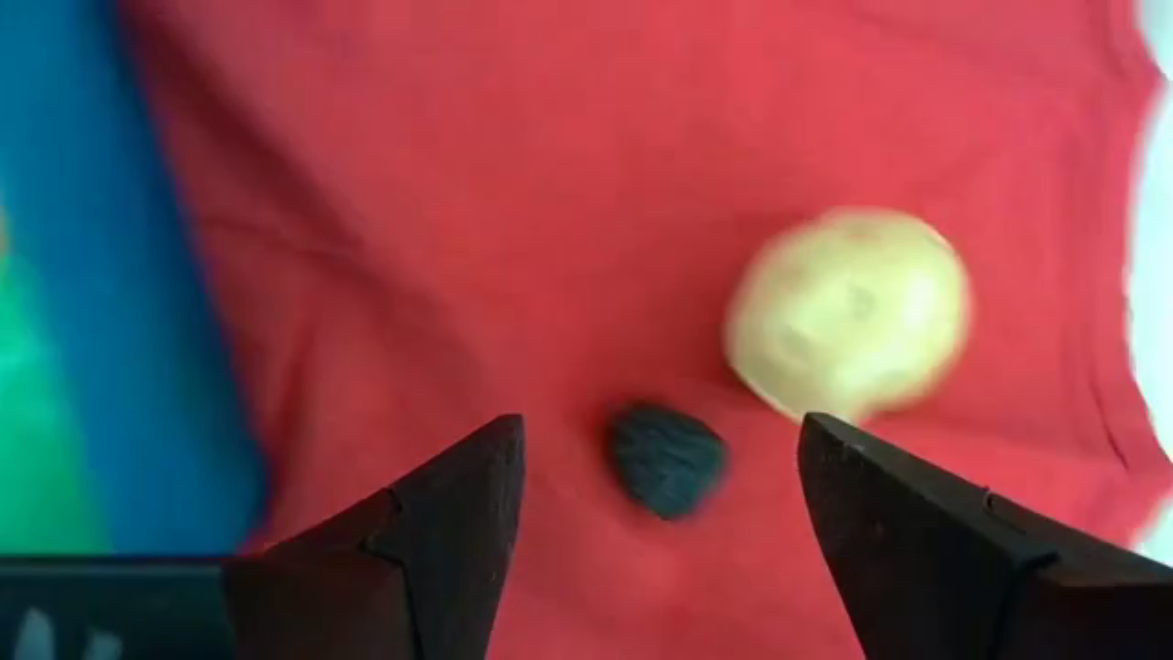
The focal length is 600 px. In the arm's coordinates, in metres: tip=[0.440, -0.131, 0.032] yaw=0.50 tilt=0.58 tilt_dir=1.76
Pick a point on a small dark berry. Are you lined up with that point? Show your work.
Small dark berry: pixel (664, 457)
Spot straight below the gripper: (608, 444)
Gap right in the picture ≈ 0.012 m
Gap up in the picture ≈ -0.003 m
Picture right, in the arm's axes = (cos(yaw), sin(yaw)) = (cos(0.50), sin(0.50)) = (0.878, 0.479)
Picture up, in the arm's axes = (-sin(yaw), cos(yaw)) = (-0.479, 0.878)
Move = gap right × picture right + gap up × picture up = 0.012 × (0.878, 0.479) + (-0.003) × (-0.479, 0.878) = (0.012, 0.003) m
Goal = tip + move = (0.440, -0.131) + (0.012, 0.003) = (0.452, -0.128) m
Distance to move = √(0.012² + 0.003²) = 0.012 m
Lined up (within 0.02 m)? 0.012 < 0.02, so yes
